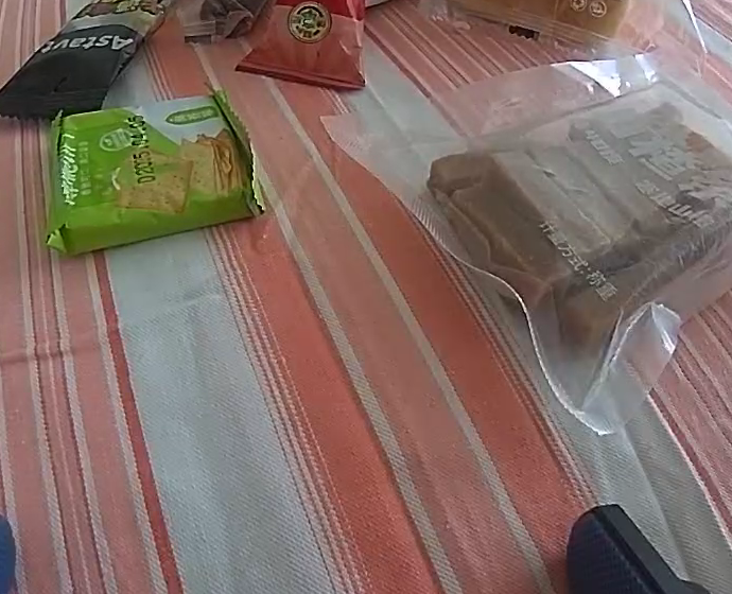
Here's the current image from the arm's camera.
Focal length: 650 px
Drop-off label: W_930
- The green cracker pack seen at (151, 179) — depth?
- 15.6 cm.
- Which one's further back, the point at (509, 298) or the point at (697, 578)?
- The point at (509, 298).
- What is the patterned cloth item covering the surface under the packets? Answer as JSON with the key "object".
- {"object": "striped tablecloth"}
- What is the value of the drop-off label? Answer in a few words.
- W_930
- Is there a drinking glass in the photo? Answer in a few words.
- No
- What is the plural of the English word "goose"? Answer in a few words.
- Geese
- closer to camera: the black bar wrapper seen at (108, 41) or the striped tablecloth seen at (278, 400)?
- The striped tablecloth.
- Quick check: how far is the point at (63, 527) from the point at (97, 155)?
- 9.8 cm.
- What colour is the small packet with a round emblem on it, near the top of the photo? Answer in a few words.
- Red
